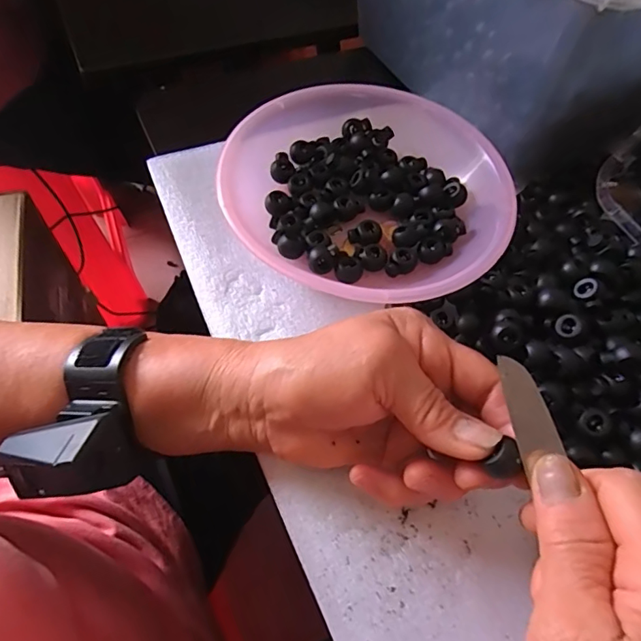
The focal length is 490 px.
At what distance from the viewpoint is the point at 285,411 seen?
219 mm

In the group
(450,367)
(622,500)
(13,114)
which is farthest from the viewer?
(13,114)

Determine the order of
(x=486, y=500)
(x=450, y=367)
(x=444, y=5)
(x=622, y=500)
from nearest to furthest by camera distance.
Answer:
(x=622, y=500), (x=450, y=367), (x=486, y=500), (x=444, y=5)

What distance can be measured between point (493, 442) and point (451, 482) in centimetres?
3.1

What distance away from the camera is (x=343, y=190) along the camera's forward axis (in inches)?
13.57

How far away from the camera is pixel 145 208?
1312 millimetres

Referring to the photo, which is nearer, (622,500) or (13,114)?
(622,500)

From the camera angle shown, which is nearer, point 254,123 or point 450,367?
point 450,367

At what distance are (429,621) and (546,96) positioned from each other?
30.7 cm

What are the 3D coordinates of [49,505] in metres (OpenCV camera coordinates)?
(-0.211, 0.144, 0.379)

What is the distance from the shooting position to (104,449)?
216 mm

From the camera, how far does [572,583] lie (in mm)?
158

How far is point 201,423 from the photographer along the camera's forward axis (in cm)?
24.3

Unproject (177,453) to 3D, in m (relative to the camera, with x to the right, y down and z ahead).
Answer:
(-0.076, 0.071, 0.260)

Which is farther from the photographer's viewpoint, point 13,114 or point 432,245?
point 13,114

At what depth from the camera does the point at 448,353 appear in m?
0.22

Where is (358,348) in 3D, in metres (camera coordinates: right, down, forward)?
(0.016, 0.012, 0.209)

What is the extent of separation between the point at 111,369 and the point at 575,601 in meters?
0.22

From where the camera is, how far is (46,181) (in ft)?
2.62

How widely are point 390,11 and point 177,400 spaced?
376mm

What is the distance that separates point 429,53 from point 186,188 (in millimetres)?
222

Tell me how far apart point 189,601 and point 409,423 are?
26.6cm

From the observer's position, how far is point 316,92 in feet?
1.19
